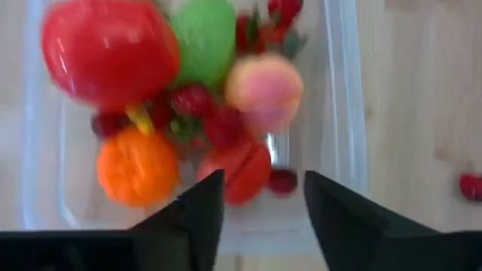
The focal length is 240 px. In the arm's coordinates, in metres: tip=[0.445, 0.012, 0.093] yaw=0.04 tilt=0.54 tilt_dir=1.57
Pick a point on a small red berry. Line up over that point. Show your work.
Small red berry: pixel (469, 181)
Spot straight below the gripper: (258, 181)
Gap right in the image ≈ 0.162 m
Gap up in the image ≈ 0.000 m
Image right, in the arm's axes = (cos(yaw), sin(yaw)) = (cos(0.04), sin(0.04)) = (0.999, 0.040)
Image up, in the arm's axes = (-sin(yaw), cos(yaw)) = (-0.040, 0.999)
Move = gap right × image right + gap up × image up = 0.162 × (0.999, 0.040) + 0.000 × (-0.040, 0.999) = (0.162, 0.006) m
Goal = tip + move = (0.445, 0.012) + (0.162, 0.006) = (0.607, 0.018) m
Distance to move = √(0.162² + 0.006²) = 0.162 m
Lined up before moving (within 0.02 m)? 0.162 ≥ 0.02, so no
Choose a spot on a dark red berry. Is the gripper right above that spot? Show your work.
Dark red berry: pixel (283, 178)
Spot straight below the gripper: (258, 181)
Gap right in the image ≈ 0.019 m
Gap up in the image ≈ 0.003 m
Image right, in the arm's axes = (cos(yaw), sin(yaw)) = (cos(0.04), sin(0.04)) = (0.999, 0.040)
Image up, in the arm's axes = (-sin(yaw), cos(yaw)) = (-0.040, 0.999)
Move = gap right × image right + gap up × image up = 0.019 × (0.999, 0.040) + 0.003 × (-0.040, 0.999) = (0.019, 0.004) m
Goal = tip + move = (0.445, 0.012) + (0.019, 0.004) = (0.464, 0.016) m
Distance to move = √(0.019² + 0.004²) = 0.019 m
Lined up (within 0.02 m)? 0.019 < 0.02, so yes
